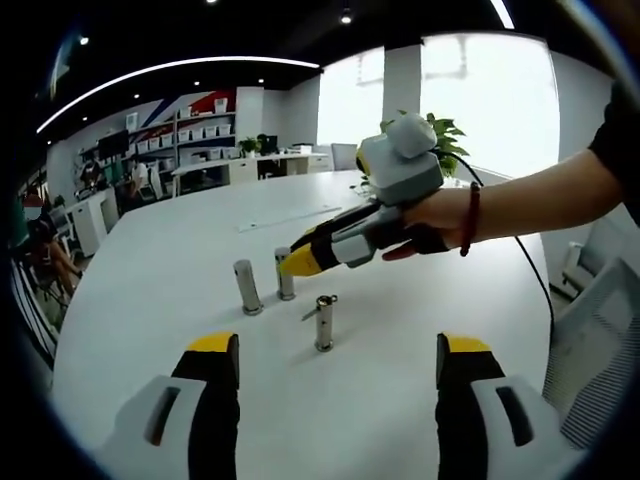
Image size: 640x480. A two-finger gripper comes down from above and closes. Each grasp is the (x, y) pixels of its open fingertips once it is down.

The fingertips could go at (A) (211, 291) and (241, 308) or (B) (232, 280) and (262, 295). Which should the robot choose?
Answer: B

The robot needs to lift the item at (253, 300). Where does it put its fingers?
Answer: [[229, 291], [264, 283]]

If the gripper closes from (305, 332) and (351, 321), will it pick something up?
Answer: Yes

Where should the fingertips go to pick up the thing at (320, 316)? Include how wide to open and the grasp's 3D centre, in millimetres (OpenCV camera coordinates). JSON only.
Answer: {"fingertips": [[312, 314], [334, 337]], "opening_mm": 35, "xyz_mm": [-10, 73, 180]}

